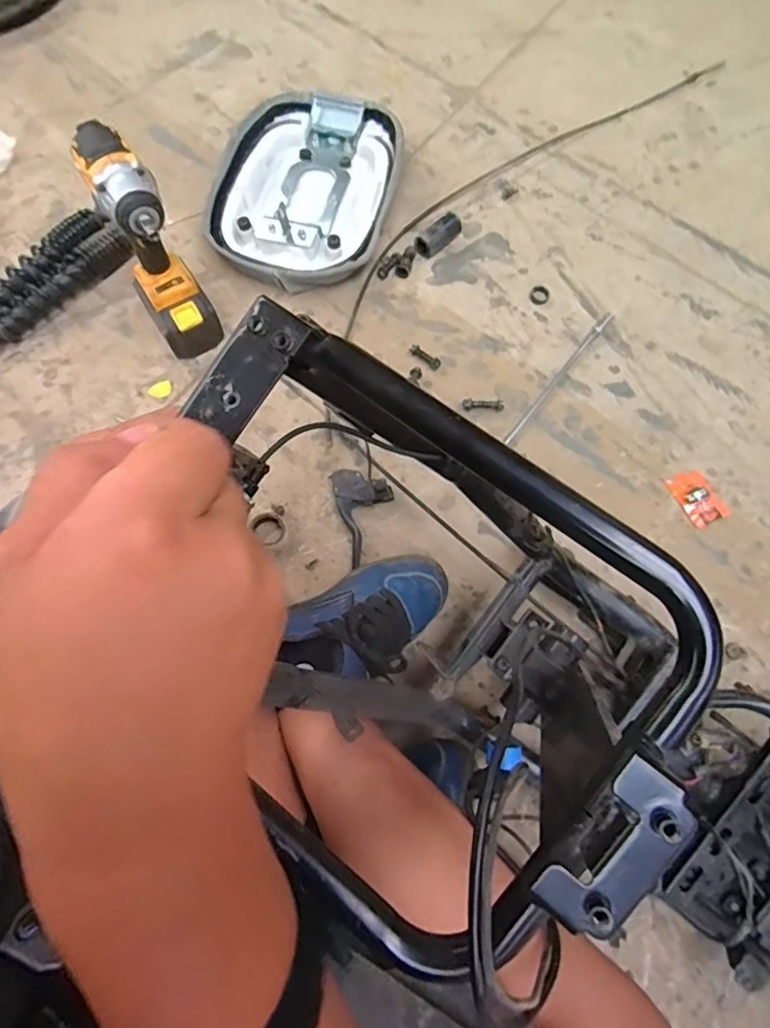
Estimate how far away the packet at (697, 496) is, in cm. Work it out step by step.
Edges: (679, 473), (714, 522)
Actual size across the view ≈ 8.0 cm
Size in the image = sqrt((714 - 679)^2 + (522 - 473)^2) = 60 px
Focal length ≈ 550 px
Distance from the camera = focal length * actual size / size in the image = 550 * 8.0 / 60 = 73.3 cm
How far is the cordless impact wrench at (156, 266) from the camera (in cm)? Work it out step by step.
Edges: (89, 120), (202, 355)
Actual size across the view ≈ 32.8 cm
Size in the image = sqrt((202 - 89)^2 + (355 - 120)^2) = 261 px
Distance from the camera = focal length * actual size / size in the image = 550 * 32.8 / 261 = 69.1 cm
